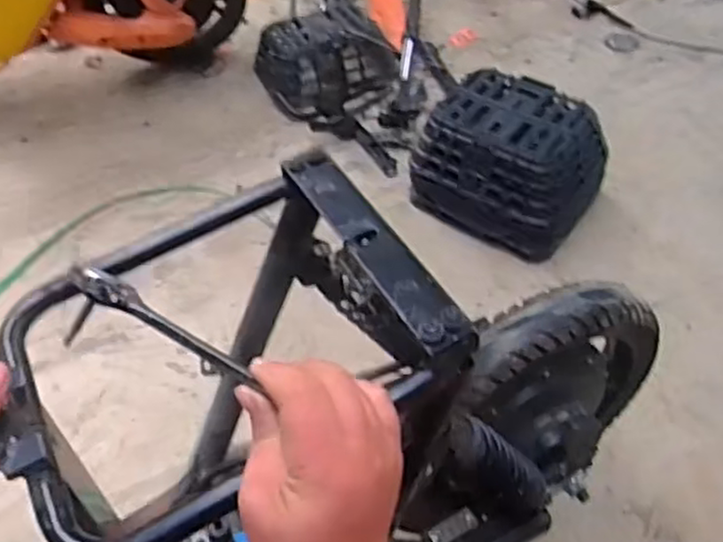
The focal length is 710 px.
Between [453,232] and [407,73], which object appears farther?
[407,73]

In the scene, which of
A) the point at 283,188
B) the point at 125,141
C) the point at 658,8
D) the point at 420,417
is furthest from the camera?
the point at 658,8

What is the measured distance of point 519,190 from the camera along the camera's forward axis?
48.37 inches

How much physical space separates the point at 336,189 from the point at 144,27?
4.143ft

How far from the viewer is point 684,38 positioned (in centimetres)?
180.7

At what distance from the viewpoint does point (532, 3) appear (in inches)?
74.67

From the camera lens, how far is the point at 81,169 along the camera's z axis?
5.045ft

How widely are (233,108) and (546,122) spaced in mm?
789

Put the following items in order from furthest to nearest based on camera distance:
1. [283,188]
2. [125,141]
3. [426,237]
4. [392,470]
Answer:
[125,141] → [426,237] → [283,188] → [392,470]

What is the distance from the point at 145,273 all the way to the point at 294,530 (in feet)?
3.388

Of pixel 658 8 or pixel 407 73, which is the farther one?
pixel 658 8

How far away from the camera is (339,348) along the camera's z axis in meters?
1.231

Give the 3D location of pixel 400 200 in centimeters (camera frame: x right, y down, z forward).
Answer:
(8.1, -14.5, 144.3)

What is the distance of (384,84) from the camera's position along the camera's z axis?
1.612 metres

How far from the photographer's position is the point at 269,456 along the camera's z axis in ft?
1.219

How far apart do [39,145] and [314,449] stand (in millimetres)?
1483

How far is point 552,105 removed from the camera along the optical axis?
4.134ft

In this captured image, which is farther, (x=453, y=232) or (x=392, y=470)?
(x=453, y=232)

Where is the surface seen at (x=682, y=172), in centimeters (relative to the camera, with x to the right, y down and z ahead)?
(62.5, -19.3, 136.6)

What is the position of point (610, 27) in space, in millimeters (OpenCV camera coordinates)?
(629, -618, 1764)

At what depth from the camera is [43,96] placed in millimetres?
1734

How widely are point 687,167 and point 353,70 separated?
779 mm

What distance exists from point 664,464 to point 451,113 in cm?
67.7
